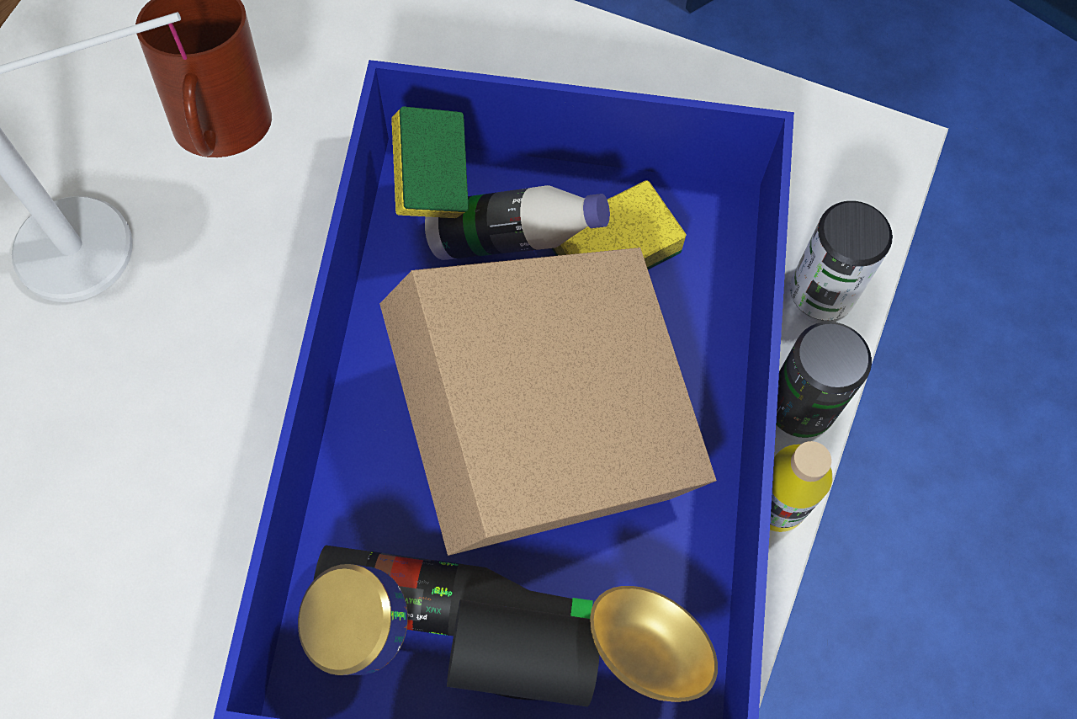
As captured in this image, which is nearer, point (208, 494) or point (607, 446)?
point (607, 446)

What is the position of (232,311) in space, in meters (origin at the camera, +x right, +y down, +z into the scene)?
(-0.295, -0.046, 1.104)

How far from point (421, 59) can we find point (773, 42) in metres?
0.98

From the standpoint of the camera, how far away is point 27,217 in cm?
114.0

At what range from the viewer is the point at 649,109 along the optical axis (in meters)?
1.07

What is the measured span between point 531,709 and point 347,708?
15.5 cm

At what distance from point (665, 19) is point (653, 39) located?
32.51 inches

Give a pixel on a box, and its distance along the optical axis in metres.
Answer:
[542,393], 0.922 metres

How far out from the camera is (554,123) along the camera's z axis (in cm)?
111.5

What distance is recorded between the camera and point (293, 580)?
1002 mm

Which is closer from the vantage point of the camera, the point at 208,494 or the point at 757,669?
the point at 757,669

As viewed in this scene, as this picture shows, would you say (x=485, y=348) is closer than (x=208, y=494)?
Yes

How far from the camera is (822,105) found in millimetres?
1209

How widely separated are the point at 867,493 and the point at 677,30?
34.34 inches

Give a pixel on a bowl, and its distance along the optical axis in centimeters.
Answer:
[653,644], 91.3 centimeters

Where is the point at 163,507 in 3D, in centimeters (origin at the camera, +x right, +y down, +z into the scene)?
(-33.7, 13.3, 102.8)

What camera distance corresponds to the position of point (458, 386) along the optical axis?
34.93 inches

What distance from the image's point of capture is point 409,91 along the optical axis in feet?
3.61

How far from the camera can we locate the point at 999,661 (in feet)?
5.24
